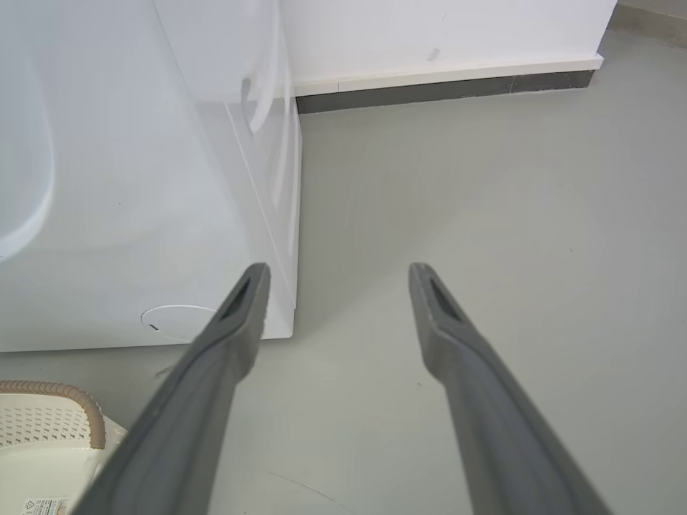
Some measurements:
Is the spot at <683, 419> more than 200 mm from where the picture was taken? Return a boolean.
True
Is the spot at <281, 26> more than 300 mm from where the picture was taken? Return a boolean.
True
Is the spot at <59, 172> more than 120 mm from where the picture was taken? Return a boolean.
True
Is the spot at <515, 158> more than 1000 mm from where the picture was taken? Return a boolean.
False
